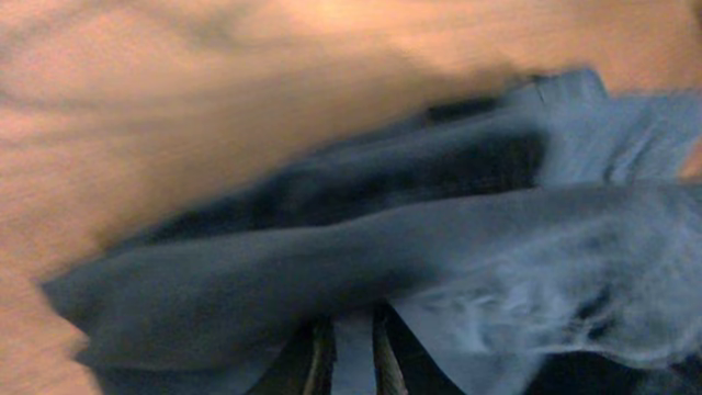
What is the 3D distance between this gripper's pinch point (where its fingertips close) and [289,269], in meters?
0.037

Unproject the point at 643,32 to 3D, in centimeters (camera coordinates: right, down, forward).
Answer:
(25.7, -14.7, 31.4)

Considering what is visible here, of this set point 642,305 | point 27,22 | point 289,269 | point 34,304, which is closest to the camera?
point 289,269

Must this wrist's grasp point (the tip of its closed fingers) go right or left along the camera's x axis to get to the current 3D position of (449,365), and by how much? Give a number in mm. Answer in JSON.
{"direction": "right", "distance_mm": 50}

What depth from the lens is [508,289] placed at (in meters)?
0.195

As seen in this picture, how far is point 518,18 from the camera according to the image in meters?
0.276

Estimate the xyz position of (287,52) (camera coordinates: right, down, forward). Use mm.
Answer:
(-40, -87, 213)

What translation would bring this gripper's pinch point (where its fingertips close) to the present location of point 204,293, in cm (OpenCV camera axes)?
(-5.1, 0.0, 2.9)

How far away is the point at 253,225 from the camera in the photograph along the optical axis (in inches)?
7.03

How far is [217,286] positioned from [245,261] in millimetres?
12

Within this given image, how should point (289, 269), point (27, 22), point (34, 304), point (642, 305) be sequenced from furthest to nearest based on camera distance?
point (642, 305)
point (27, 22)
point (34, 304)
point (289, 269)

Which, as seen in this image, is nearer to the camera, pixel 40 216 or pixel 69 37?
pixel 40 216

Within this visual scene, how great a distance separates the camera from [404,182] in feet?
0.657

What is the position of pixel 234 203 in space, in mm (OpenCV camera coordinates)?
(-60, 3, 179)

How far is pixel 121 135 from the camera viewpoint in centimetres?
17.6

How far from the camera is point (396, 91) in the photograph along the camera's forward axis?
0.743ft

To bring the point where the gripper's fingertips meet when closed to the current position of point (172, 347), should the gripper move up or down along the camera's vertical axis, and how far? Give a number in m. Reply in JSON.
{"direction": "down", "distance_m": 0.020}

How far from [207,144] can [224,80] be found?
0.129 feet

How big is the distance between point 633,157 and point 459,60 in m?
0.154

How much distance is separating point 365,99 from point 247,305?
0.145 meters

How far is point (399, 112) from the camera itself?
0.223 m

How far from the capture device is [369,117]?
21.6 centimetres

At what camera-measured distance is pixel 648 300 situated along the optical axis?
22.3 cm

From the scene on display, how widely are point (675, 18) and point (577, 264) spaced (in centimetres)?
29.5

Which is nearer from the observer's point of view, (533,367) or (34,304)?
(34,304)

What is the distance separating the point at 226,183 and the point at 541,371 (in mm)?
200
